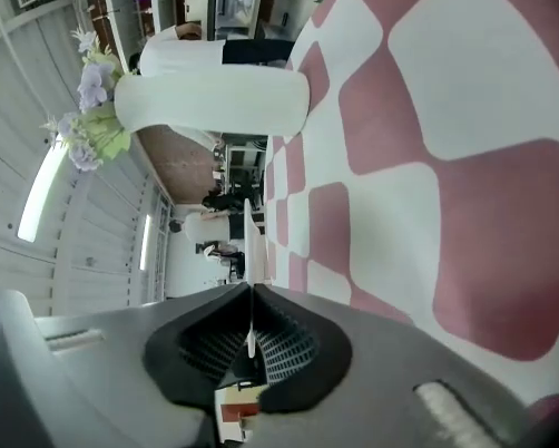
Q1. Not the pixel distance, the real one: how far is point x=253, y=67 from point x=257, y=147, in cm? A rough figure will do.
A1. roughly 214 cm

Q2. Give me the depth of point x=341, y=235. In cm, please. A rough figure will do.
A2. roughly 15 cm

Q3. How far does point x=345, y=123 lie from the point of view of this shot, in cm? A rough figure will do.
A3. roughly 13 cm

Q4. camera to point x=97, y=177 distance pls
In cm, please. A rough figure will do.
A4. roughly 163 cm

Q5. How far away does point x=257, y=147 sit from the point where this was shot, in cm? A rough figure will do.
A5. roughly 210 cm

